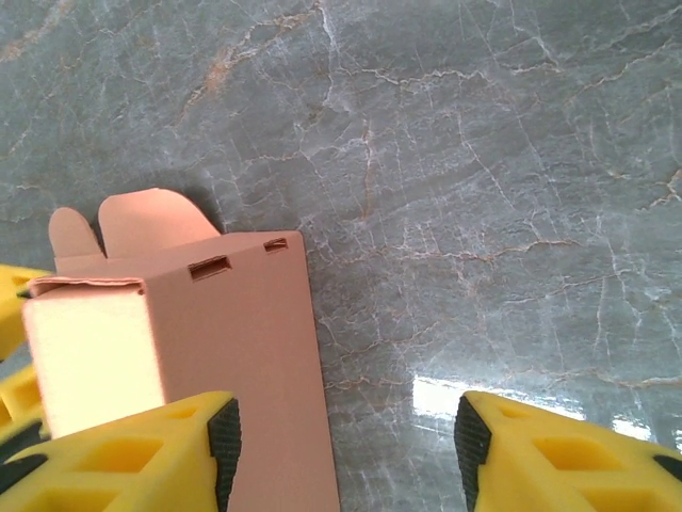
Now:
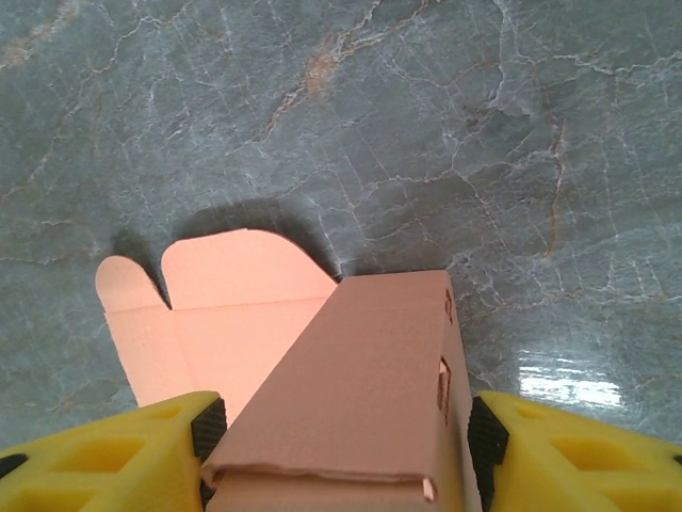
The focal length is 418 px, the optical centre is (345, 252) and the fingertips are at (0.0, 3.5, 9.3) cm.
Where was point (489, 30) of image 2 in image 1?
[322, 49]
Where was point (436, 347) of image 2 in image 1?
[226, 251]
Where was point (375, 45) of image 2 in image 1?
[252, 57]
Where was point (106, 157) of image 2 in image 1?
[68, 134]
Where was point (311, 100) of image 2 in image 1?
[210, 96]
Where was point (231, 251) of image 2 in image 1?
[146, 204]
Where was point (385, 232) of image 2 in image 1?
[256, 199]
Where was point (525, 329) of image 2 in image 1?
[351, 279]
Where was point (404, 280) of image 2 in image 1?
[261, 233]
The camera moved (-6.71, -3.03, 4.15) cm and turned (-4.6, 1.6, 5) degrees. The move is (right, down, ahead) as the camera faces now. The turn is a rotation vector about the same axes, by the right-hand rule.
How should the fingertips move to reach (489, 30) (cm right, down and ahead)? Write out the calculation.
Match in image 1: (322, 49)
Lens distortion: small
Corrected for the turn = (322, 49) rotated by (4.6, -1.6, -5) degrees = (289, 9)
Shift in x = 289 - 489 = -200 px
Pixels from centre = 289 - 345 = -56 px
Depth = (focal length * move right - pixels from centre * move ahead) / shift = (418 * (-6.71) - (-56) * 4.15) / (-200) = (-2804.78 - (-232.4)) / (-200) = -2572.38 / (-200) = 12.9 cm
Right of the camera = (x - centre x) * depth / focal length = (489 - 345) * 12.9 / 418 = 4.4 cm
Down from the camera = (y - centre y) * depth / focal length = (30 - 252) * 12.9 / 418 = -6.9 cm
Offset = (right, down, depth) - fingertips = (4.4, -6.9, 12.9) - (0.0, 3.5, 9.3) = (4.4, -10.4, 3.6) cm
Between the fingers? no
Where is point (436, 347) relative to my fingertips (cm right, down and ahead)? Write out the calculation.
Match in image 1: (226, 251)
Lens distortion: small
Corrected for the turn = (226, 251) rotated by (4.6, -1.6, -5) degrees = (212, 228)
Shift in x = 212 - 436 = -224 px
Pixels from centre = 212 - 345 = -133 px
Depth = (focal length * move right - pixels from centre * move ahead) / shift = (418 * (-6.71) - (-133) * 4.15) / (-224) = (-2804.78 - (-551.95)) / (-224) = -2252.83 / (-224) = 10.1 cm
Right of the camera = (x - centre x) * depth / focal length = (436 - 345) * 10.1 / 418 = 2.2 cm
Down from the camera = (y - centre y) * depth / focal length = (347 - 252) * 10.1 / 418 = 2.3 cm
Offset = (right, down, depth) - fingertips = (2.2, 2.3, 10.1) - (0.0, 3.5, 9.3) = (2.2, -1.2, 0.8) cm
Between the fingers? maybe
